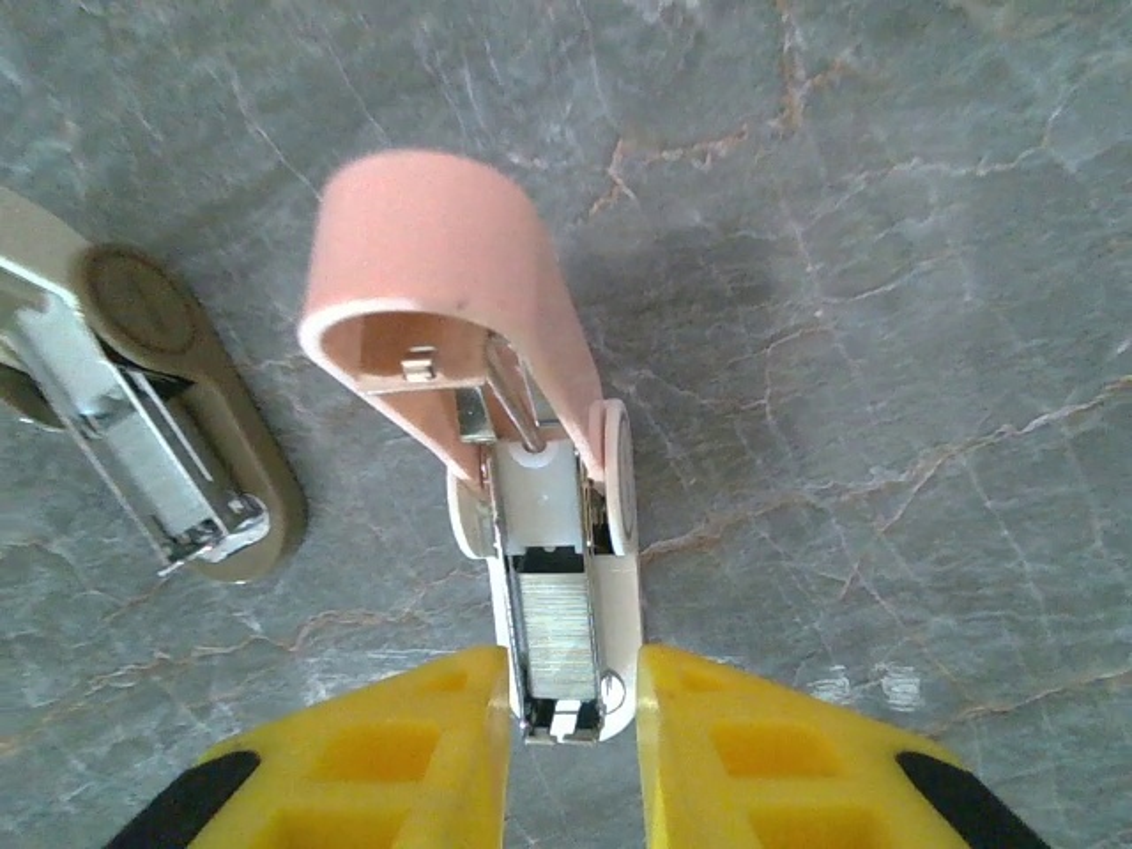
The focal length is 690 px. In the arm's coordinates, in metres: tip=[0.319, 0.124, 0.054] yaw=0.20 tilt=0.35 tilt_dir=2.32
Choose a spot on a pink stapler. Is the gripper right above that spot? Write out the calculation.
Pink stapler: at (407, 234)
Spot straight below the gripper: (602, 605)
Gap right in the image ≈ -0.009 m
Gap up in the image ≈ 0.056 m
Image right, in the arm's axes = (cos(yaw), sin(yaw)) = (cos(0.20), sin(0.20)) = (0.980, 0.199)
Image up, in the arm's axes = (-sin(yaw), cos(yaw)) = (-0.199, 0.980)
Move = gap right × image right + gap up × image up = -0.009 × (0.980, 0.199) + 0.056 × (-0.199, 0.980) = (-0.020, 0.053) m
Goal = tip + move = (0.319, 0.124) + (-0.020, 0.053) = (0.299, 0.177) m
Distance to move = √((-0.020)² + 0.053²) = 0.057 m
Lined up (within 0.02 m)? 0.057 ≥ 0.02, so no
